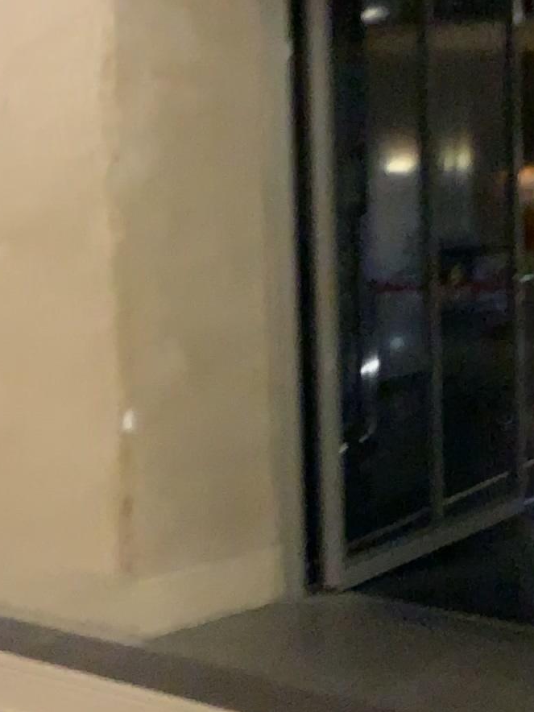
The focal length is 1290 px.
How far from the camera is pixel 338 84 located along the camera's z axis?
4.49 metres

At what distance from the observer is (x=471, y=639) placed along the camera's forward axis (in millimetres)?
4100

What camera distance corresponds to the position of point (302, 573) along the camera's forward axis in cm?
466

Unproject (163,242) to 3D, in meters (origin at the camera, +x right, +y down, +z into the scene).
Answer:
(-0.33, -0.37, 4.17)

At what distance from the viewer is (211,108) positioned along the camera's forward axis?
4.24m

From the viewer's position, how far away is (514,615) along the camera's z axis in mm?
4335

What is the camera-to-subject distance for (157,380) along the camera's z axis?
166 inches

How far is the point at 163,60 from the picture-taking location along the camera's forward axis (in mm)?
4094

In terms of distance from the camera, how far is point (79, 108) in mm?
4086

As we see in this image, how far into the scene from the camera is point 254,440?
451cm
